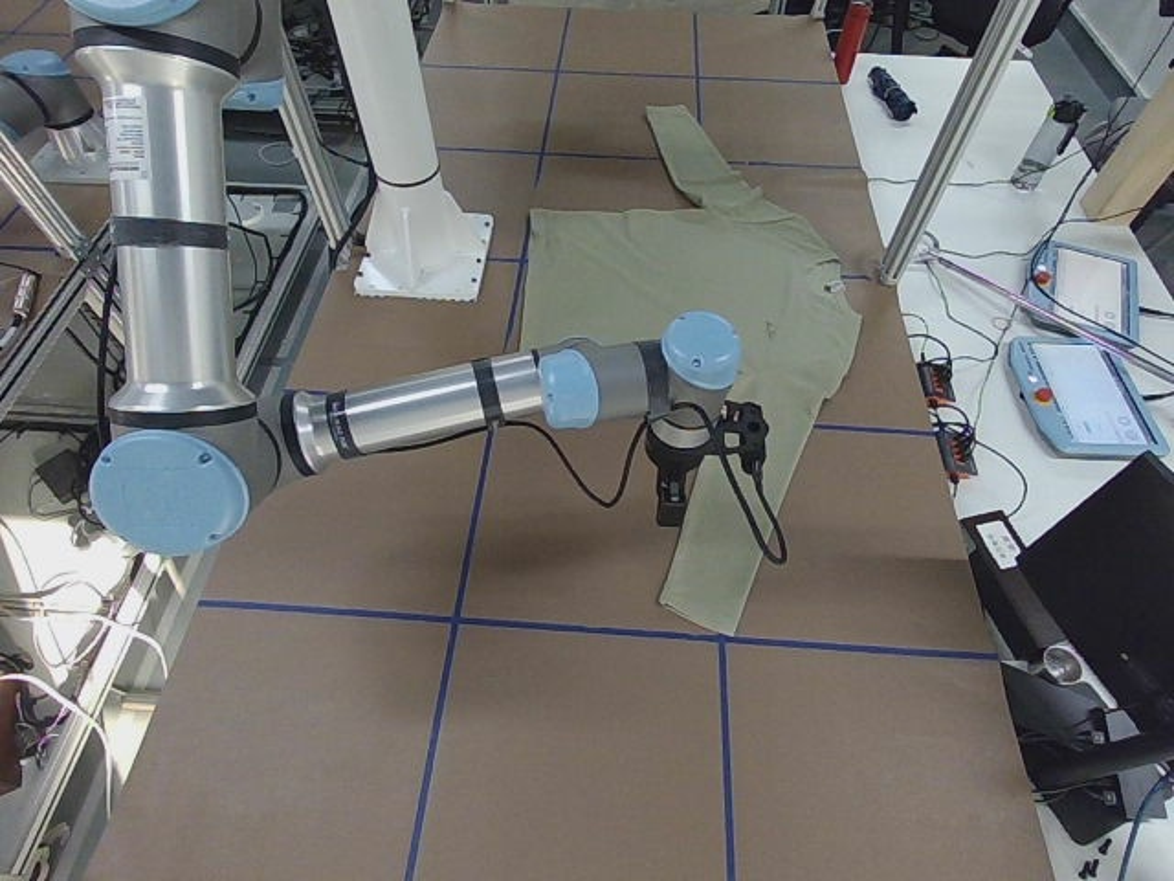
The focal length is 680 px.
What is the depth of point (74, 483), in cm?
194.2
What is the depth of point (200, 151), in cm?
55.6
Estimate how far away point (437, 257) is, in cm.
142.9
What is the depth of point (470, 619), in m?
1.023
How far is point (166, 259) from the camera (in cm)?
55.3
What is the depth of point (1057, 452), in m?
1.300
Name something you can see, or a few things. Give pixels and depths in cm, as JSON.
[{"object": "clear water bottle", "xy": [1046, 145], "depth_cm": 183.4}, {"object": "black monitor stand", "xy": [1075, 749], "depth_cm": 97.4}, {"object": "red cylinder tube", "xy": [852, 33], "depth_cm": 197.8}, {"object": "aluminium frame post", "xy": [982, 76], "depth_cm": 107.4}, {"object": "folded dark blue umbrella", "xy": [894, 96], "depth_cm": 199.4}, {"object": "black laptop", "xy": [1092, 593], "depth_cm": 89.7}]
